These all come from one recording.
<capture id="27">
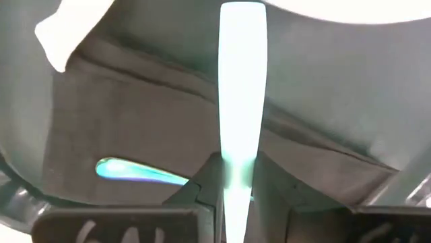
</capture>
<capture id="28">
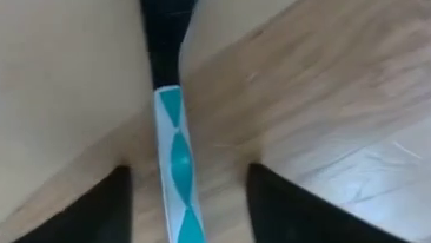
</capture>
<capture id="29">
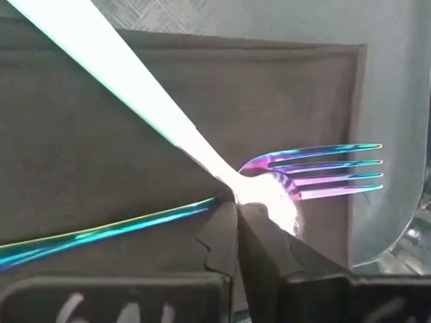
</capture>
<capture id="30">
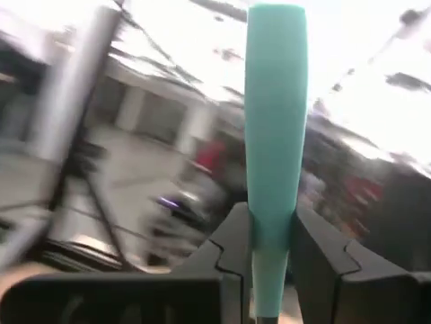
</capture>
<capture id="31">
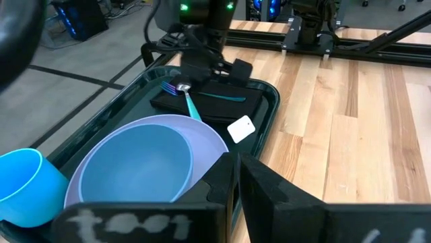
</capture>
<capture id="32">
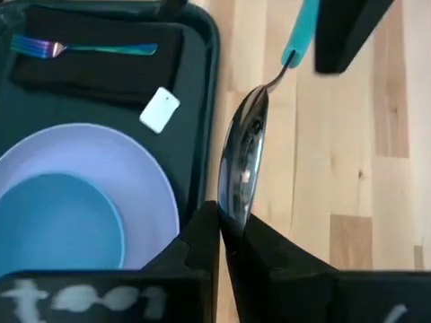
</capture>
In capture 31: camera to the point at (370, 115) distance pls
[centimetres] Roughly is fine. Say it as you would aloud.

forty-one centimetres

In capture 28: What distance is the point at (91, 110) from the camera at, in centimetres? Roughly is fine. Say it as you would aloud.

eight centimetres

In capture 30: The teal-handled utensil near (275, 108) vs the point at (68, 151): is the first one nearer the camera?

yes

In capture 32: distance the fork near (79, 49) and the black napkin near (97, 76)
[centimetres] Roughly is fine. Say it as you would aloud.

five centimetres

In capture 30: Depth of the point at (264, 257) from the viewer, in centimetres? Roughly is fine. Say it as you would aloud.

ten centimetres

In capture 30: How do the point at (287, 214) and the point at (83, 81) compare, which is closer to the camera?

the point at (287, 214)

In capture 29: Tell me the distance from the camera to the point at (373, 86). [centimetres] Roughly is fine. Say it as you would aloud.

fifteen centimetres

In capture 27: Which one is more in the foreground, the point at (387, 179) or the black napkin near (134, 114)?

the black napkin near (134, 114)

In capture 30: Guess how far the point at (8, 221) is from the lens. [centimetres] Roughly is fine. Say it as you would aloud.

seventy-one centimetres

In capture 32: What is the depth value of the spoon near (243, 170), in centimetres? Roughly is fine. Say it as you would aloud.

eight centimetres

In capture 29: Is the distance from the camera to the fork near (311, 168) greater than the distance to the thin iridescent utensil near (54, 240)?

yes

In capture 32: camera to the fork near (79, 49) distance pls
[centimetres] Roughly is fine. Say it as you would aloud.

thirty-nine centimetres

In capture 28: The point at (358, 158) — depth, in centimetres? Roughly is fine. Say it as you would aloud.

ten centimetres

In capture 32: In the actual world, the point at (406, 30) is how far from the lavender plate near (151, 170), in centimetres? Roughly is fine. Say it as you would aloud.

thirty-eight centimetres

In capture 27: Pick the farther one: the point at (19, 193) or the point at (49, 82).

the point at (19, 193)

